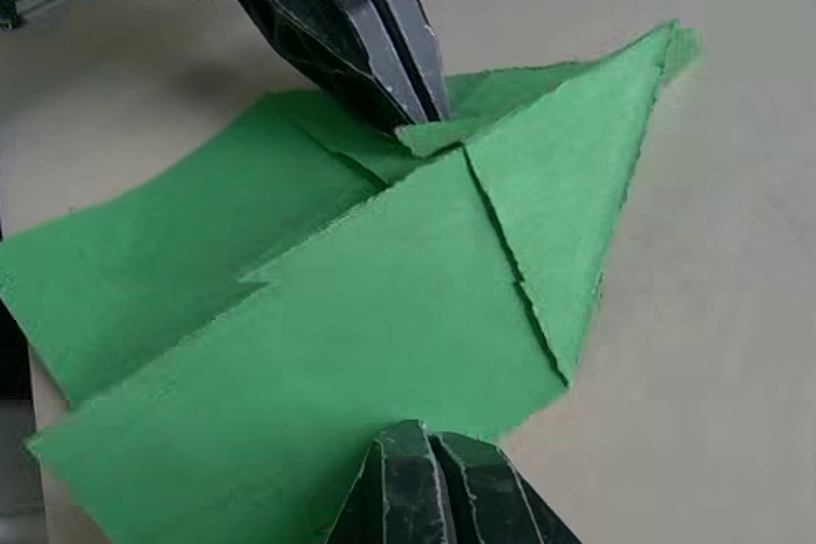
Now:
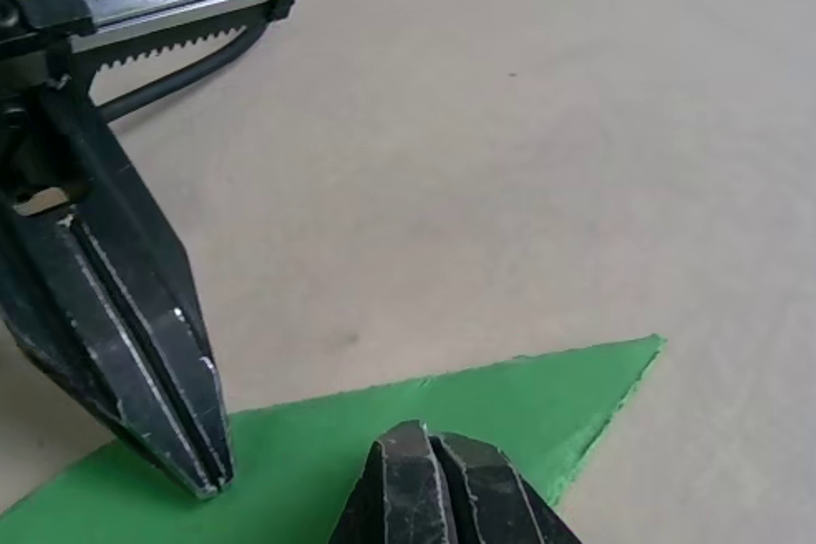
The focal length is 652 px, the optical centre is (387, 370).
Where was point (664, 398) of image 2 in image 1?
[699, 98]
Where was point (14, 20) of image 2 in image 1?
out of view
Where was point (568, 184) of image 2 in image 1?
out of view
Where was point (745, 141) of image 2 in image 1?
out of view
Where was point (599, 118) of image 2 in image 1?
out of view
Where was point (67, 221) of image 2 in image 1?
out of view
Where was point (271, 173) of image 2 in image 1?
out of view
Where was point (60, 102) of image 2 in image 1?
out of view
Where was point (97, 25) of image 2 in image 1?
out of view
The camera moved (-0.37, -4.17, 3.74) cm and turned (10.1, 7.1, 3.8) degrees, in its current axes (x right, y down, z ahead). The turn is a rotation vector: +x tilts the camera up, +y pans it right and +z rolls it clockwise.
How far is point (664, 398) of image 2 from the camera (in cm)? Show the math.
Same point in image 1: (699, 98)
Lens distortion: small
Corrected for the turn = (699, 98) rotated by (-10.1, -7.1, -3.8) degrees = (578, 219)
Disparity in y = 219 - 398 = -179 px
Pixels from centre = 219 - 370 = -151 px
Depth = (focal length * move down - pixels from centre * move ahead) / disparity = (652 * (-4.17) - (-151) * 3.74) / (-179) = (-2718.84 - (-564.74)) / (-179) = -2154.1 / (-179) = 12.0 cm
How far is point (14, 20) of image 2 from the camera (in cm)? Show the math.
Same point in image 1: out of view, so can't triangulate
Depth by eye ≈ 9.9 cm
